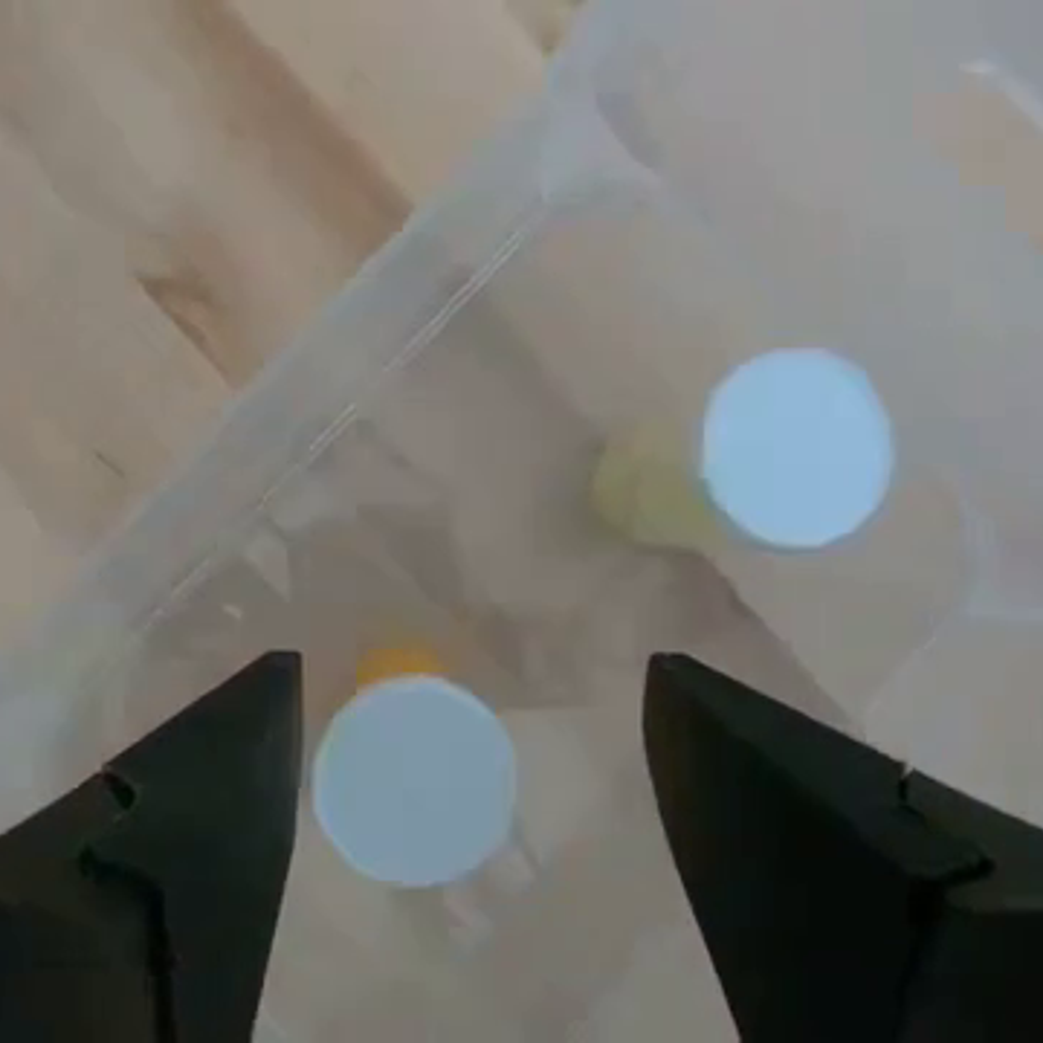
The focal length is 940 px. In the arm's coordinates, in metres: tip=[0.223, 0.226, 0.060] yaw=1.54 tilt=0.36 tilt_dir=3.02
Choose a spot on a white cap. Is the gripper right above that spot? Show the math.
White cap: at (412, 763)
Where the gripper would land: (436, 616)
Offset right in the image ≈ -0.009 m
Offset up in the image ≈ -0.013 m
Image right, in the arm's axes = (cos(yaw), sin(yaw)) = (cos(1.54), sin(1.54)) = (0.031, 1.000)
Image up, in the arm's axes = (-sin(yaw), cos(yaw)) = (-1.000, 0.031)
Move = offset right * image right + offset up * image up = -0.009 * (0.031, 1.000) + (-0.013) * (-1.000, 0.031) = (0.013, -0.009) m
Target = tip + move = (0.223, 0.226) + (0.013, -0.009) = (0.236, 0.217) m
Distance to move = sqrt(0.013^2 + (-0.009)^2) = 0.016 m
Lined up (within 0.02 m)? 0.016 < 0.02, so yes
